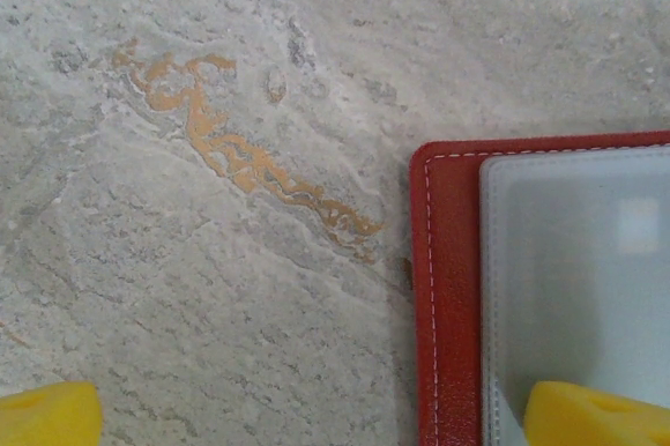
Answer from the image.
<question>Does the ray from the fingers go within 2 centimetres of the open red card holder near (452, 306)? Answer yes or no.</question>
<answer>no</answer>
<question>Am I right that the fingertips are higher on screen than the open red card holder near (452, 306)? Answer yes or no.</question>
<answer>no</answer>
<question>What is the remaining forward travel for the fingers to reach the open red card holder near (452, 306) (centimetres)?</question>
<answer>1.5</answer>
